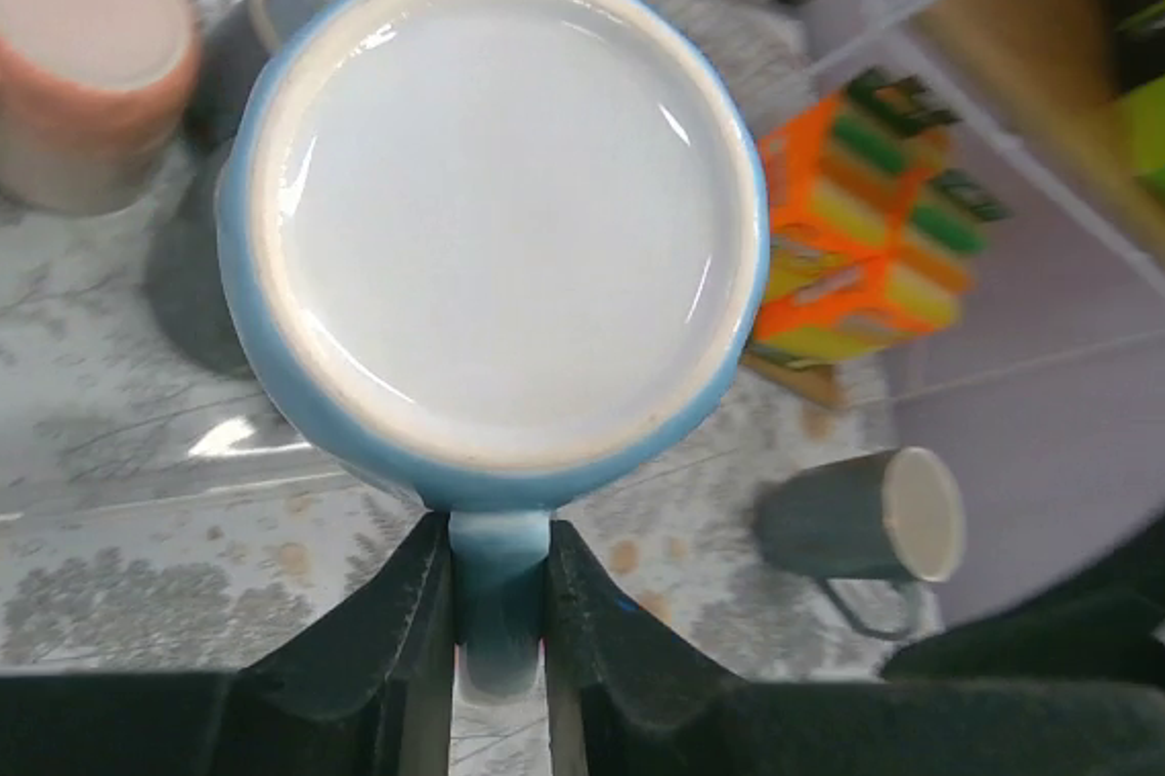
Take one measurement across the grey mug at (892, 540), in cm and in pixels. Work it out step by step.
True size ≈ 10.7 cm
Endpoints: (804, 471), (943, 580)
Size in the image = √((943 - 804)² + (580 - 471)²) = 177 px
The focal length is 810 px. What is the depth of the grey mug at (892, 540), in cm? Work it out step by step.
Depth = focal length · true size / size in the image = 810 · 10.7 / 177 = 49.0 cm
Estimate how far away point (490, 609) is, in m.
0.125
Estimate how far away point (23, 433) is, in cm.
33.2
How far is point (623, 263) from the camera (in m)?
0.111
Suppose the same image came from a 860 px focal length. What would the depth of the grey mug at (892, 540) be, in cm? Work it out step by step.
Depth = focal length · true size / size in the image = 860 · 10.7 / 177 = 52.0 cm
